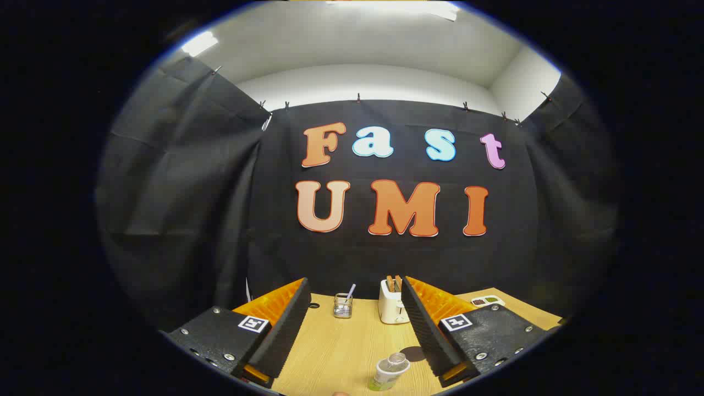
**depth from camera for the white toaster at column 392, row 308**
Close to 20.0 in.

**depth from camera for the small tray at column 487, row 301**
Close to 22.2 in.

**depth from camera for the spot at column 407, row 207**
Close to 33.1 in.

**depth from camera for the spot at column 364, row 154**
Close to 35.9 in.

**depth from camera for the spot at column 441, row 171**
Close to 33.8 in.

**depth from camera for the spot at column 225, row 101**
Close to 26.6 in.

